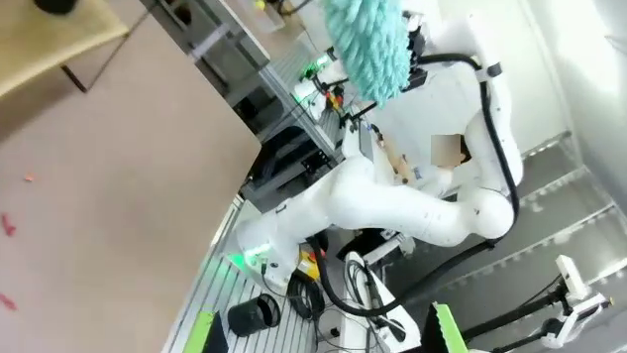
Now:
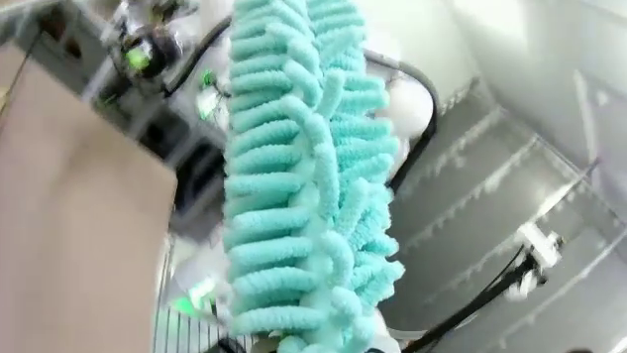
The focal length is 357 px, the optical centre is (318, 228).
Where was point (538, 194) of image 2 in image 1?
[602, 257]
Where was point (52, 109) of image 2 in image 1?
[161, 58]
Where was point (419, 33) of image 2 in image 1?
[522, 70]
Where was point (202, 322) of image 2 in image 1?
[248, 280]
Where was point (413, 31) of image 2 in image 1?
[517, 67]
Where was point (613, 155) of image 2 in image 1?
out of view
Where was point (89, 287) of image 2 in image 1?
[157, 213]
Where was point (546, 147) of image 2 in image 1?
[621, 212]
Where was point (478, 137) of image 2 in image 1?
[559, 187]
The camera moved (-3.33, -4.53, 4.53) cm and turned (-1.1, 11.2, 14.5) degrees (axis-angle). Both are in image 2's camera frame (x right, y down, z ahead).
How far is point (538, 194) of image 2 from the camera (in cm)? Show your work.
In image 1: (602, 257)
Lens distortion: too large to triangulate
Depth by eye ≈ 252.1 cm
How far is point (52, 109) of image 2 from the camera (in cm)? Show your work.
In image 1: (161, 58)
Lens distortion: too large to triangulate
Depth by eye ≈ 67.3 cm
